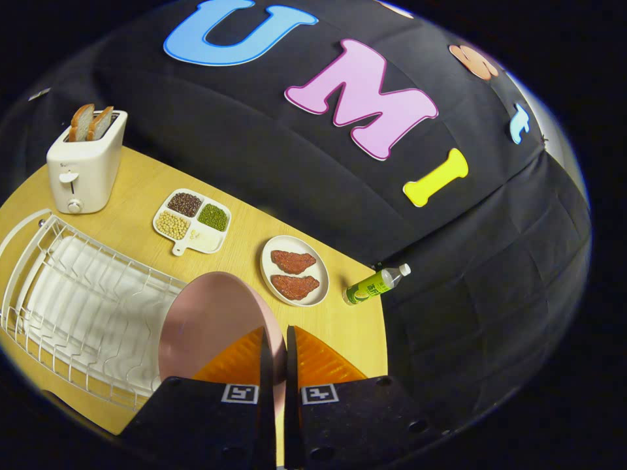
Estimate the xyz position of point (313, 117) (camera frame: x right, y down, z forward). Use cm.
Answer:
(1.2, -33.3, 45.7)

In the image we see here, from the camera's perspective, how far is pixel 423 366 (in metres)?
0.746

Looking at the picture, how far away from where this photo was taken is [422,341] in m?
0.802

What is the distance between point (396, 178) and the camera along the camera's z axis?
2.099 ft

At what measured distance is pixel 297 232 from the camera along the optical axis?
0.608 metres

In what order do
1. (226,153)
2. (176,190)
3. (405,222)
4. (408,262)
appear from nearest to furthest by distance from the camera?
(176,190)
(226,153)
(405,222)
(408,262)

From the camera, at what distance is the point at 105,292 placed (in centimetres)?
19.7

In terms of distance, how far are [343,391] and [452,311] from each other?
99.7cm

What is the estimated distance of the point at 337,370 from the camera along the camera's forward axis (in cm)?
8.3

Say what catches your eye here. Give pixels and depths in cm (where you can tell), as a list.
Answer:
- bottle (375,285): 51.6 cm
- dish rack (76,307)
- pink plate (210,320): 18.5 cm
- toaster (85,167)

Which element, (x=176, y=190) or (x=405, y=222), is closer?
(x=176, y=190)

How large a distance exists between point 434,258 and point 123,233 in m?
1.111

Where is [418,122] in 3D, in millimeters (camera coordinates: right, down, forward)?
(315, -369, 480)

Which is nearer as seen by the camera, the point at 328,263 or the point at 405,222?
the point at 328,263

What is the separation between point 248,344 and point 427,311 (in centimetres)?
99.4

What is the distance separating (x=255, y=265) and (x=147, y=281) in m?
0.231

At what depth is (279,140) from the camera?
1.622 feet

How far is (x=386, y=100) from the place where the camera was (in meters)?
0.425
